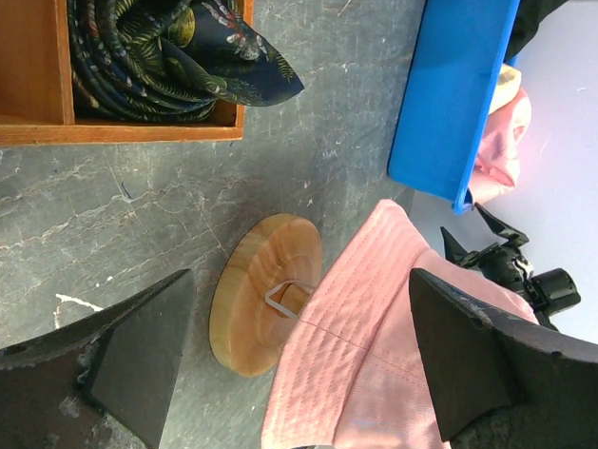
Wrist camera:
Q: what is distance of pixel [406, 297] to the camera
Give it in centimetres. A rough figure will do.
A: 24 cm
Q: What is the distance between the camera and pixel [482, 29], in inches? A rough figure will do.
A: 19 in
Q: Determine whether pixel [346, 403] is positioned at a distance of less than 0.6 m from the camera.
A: Yes
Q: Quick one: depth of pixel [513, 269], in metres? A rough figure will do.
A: 0.65 m
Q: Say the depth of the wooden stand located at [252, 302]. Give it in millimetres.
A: 298 mm
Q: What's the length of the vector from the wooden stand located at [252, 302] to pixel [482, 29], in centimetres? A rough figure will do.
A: 47 cm
